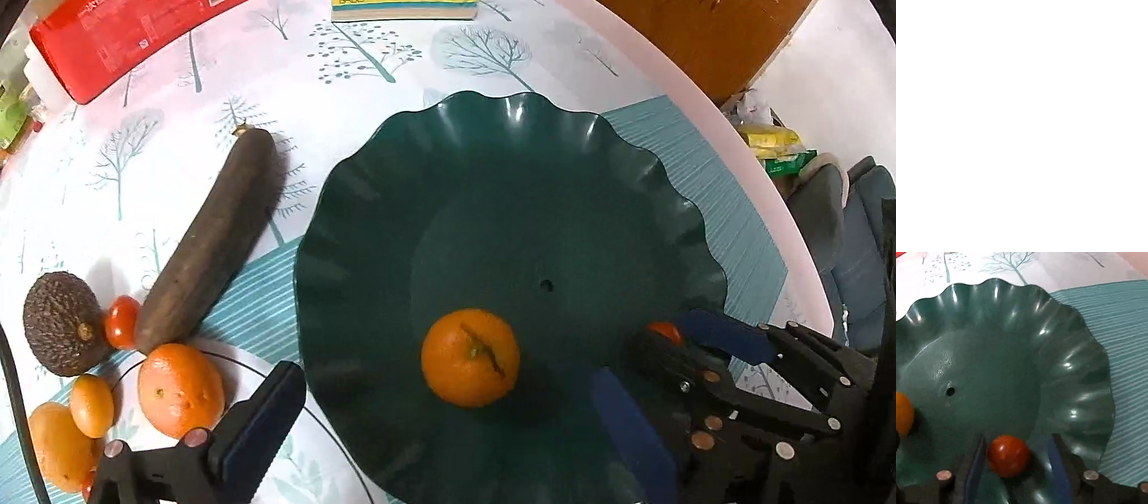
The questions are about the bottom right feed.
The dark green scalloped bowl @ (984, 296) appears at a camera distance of 0.184 m.
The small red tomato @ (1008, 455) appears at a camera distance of 0.109 m.
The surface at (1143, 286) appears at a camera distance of 0.203 m.
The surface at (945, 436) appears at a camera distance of 0.138 m.
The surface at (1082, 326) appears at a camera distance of 0.147 m.
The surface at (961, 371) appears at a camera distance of 0.162 m.
